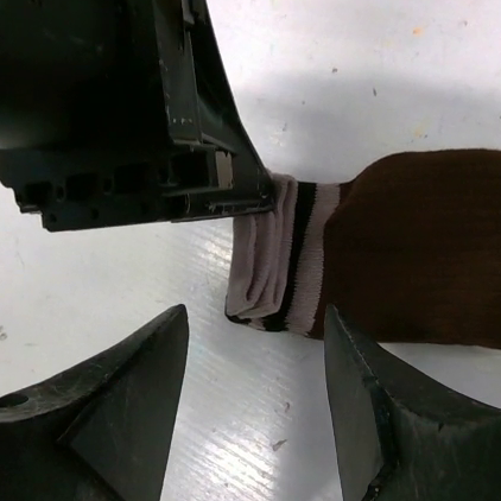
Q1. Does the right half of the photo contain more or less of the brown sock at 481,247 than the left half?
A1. more

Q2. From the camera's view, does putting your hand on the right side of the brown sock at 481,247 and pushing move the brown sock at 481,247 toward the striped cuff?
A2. yes

